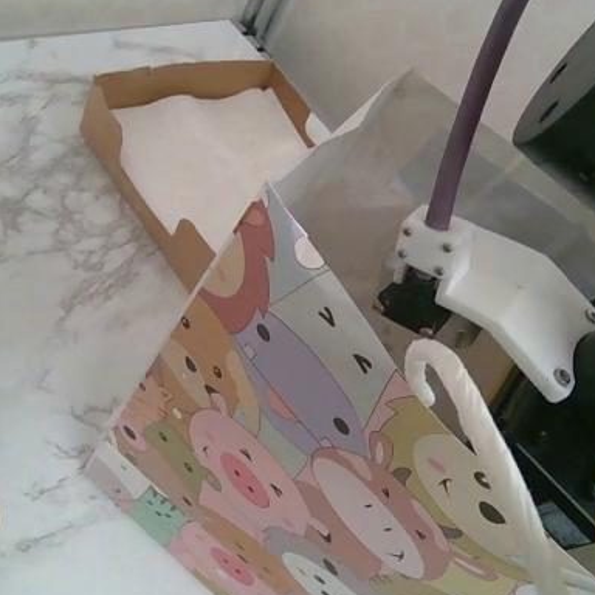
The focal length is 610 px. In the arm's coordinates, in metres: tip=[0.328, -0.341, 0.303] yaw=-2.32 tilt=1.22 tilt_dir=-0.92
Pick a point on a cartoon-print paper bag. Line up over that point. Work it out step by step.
Cartoon-print paper bag: pixel (316, 496)
Going straight down, the gripper lands: below the picture
Offset right in the picture ≈ 0.060 m
Offset up in the picture ≈ 0.047 m
Picture right, in the arm's axes = (cos(yaw), sin(yaw)) = (cos(-2.32), sin(-2.32)) = (-0.681, -0.732)
Picture up, in the arm's axes = (-sin(yaw), cos(yaw)) = (0.732, -0.681)
Move = offset right · picture right + offset up · picture up = 0.060 · (-0.681, -0.732) + 0.047 · (0.732, -0.681) = (-0.006, -0.076) m
Goal = tip + move = (0.328, -0.341) + (-0.006, -0.076) = (0.322, -0.417) m
Distance to move = √((-0.006)² + (-0.076)²) = 0.076 m
Lined up before the move (within 0.02 m)? 0.076 ≥ 0.02, so no
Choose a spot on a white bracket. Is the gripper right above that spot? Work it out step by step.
White bracket: pixel (499, 284)
Going straight down, the gripper lands: below the picture
Offset right in the picture ≈ 0.088 m
Offset up in the picture ≈ 0.099 m
Picture right, in the arm's axes = (cos(yaw), sin(yaw)) = (cos(-2.32), sin(-2.32)) = (-0.681, -0.732)
Picture up, in the arm's axes = (-sin(yaw), cos(yaw)) = (0.732, -0.681)
Move = offset right · picture right + offset up · picture up = 0.088 · (-0.681, -0.732) + 0.099 · (0.732, -0.681) = (0.013, -0.132) m
Goal = tip + move = (0.328, -0.341) + (0.013, -0.132) = (0.341, -0.473) m
Distance to move = √(0.013² + (-0.132)²) = 0.133 m
Lined up (within 0.02 m)? 0.133 ≥ 0.02, so no
